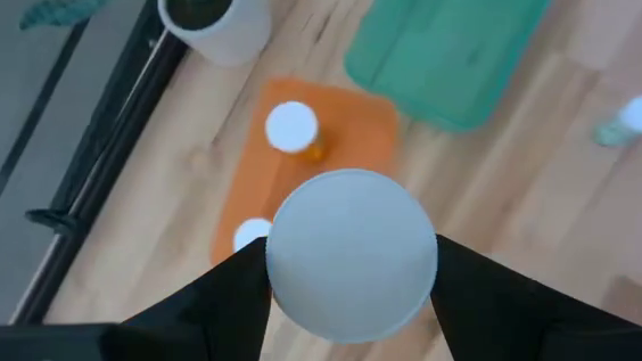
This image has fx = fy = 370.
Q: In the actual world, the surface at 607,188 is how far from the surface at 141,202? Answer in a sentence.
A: A string stretched from the surface at 607,188 to the surface at 141,202 would measure 48.2 cm.
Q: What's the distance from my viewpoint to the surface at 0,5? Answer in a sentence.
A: The surface at 0,5 has a depth from the camera of 174.8 cm.
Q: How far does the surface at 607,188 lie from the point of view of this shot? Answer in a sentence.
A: From where the picture was taken, the surface at 607,188 is about 31.3 cm away.
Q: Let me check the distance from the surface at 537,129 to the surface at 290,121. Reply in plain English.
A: Straight-line distance, the surface at 537,129 to the surface at 290,121: 22.1 cm.
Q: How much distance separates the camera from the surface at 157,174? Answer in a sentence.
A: Measured from the camera, the surface at 157,174 is 44.4 cm away.
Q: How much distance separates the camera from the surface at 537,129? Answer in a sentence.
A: Judging by eye, the surface at 537,129 is 33.3 cm from the camera.
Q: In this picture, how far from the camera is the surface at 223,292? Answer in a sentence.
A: The distance from the camera to the surface at 223,292 is 7.0 cm.
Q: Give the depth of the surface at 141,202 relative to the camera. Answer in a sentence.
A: The distance between the lens and the surface at 141,202 is 44.6 cm.
